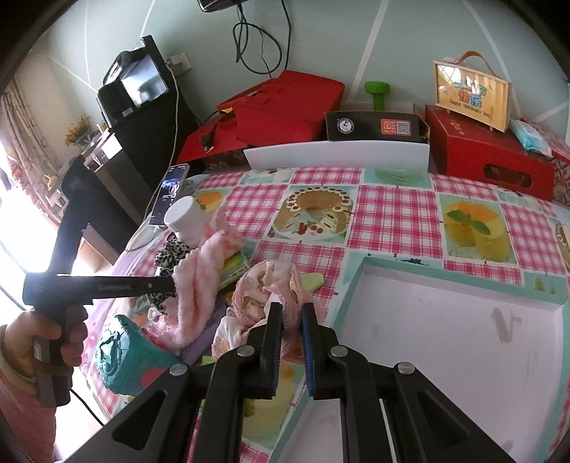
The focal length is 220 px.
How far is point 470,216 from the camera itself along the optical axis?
22.6 centimetres

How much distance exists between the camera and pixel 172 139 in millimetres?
606

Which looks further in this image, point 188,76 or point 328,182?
point 188,76

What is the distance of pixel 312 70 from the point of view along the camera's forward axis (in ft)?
1.617

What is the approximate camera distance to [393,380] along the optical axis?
0.206 feet

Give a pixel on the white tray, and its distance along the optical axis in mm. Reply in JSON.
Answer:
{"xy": [445, 342], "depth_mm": 156}

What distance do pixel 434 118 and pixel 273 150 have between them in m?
0.404

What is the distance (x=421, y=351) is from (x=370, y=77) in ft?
2.197

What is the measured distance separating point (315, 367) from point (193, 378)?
0.148ft

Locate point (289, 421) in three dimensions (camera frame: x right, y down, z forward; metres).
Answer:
(0.000, 0.134, 0.134)

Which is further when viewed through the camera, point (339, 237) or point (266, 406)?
point (339, 237)

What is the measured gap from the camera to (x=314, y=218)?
310 mm

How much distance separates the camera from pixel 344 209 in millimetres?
303

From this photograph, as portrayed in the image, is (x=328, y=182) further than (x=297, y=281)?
Yes

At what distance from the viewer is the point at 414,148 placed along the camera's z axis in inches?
12.43

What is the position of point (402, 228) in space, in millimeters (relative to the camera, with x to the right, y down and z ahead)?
(145, -29, 254)

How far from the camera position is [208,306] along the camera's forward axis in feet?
0.734

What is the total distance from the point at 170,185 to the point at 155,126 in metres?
0.321
